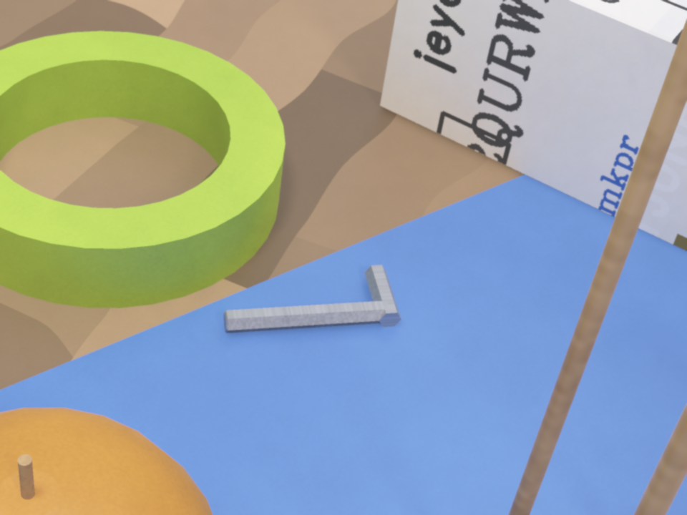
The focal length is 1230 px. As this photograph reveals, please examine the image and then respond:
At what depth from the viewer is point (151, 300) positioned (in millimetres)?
364

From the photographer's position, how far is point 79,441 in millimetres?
238

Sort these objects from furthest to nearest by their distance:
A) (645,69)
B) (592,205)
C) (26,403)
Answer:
(592,205) → (645,69) → (26,403)

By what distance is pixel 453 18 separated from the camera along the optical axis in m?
0.41

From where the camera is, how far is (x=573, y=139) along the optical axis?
1.350 ft

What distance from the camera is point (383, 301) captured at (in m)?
0.37

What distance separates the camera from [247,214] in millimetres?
368

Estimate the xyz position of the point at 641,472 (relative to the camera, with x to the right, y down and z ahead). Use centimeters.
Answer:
(8.2, 6.0, 34.0)

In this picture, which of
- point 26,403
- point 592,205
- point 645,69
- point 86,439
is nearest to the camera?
point 86,439

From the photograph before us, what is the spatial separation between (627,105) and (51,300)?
19.0cm

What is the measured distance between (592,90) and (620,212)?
0.630 feet

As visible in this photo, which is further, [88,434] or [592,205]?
[592,205]

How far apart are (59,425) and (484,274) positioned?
0.18 metres

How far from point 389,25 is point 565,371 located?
0.918ft

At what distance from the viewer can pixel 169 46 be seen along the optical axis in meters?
0.42

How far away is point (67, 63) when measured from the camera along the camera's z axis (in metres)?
0.41

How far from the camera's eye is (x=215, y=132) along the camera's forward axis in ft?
1.35

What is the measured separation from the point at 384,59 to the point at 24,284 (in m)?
0.18

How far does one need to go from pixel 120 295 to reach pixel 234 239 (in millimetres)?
38

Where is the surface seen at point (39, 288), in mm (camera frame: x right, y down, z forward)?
(-89, 9, 358)

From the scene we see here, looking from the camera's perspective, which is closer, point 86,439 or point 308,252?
point 86,439

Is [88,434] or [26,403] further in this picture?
[26,403]

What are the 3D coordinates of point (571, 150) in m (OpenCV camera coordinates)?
(0.077, -0.036, 0.414)
